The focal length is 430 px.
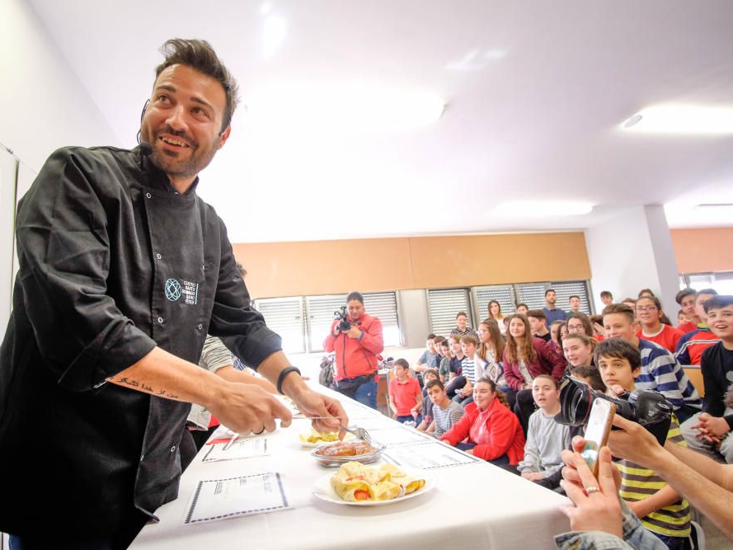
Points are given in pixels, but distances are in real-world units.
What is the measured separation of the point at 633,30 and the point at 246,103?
2.69 m

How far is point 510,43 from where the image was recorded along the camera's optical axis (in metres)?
2.88

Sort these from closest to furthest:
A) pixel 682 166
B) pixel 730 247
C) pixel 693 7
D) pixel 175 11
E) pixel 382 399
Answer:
pixel 175 11 < pixel 693 7 < pixel 682 166 < pixel 382 399 < pixel 730 247

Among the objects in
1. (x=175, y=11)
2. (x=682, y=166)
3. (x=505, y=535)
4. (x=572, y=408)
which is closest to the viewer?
(x=505, y=535)

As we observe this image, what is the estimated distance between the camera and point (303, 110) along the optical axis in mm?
3419

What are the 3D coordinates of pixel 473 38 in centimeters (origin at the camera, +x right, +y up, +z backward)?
(68, 152, -280)

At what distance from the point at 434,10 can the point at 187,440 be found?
2544mm

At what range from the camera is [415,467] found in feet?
3.34

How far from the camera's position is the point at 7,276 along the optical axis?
1765 mm

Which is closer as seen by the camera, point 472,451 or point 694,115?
point 472,451

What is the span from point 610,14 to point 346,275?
5.13 meters

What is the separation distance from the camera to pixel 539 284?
810cm

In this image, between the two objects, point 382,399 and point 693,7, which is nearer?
point 693,7

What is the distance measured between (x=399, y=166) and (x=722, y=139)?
3.39 meters

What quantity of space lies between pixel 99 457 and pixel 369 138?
3.65 meters

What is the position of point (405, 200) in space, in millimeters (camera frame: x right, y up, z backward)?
(508, 987, -5773)

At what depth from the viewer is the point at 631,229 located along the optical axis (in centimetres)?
709

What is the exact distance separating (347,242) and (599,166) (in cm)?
381

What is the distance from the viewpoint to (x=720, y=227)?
28.6 feet

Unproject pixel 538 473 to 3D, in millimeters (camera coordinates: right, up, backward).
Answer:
(883, -1027, -2272)

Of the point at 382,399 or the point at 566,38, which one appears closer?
the point at 566,38

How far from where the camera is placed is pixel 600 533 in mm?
646

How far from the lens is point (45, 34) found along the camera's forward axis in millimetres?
2318
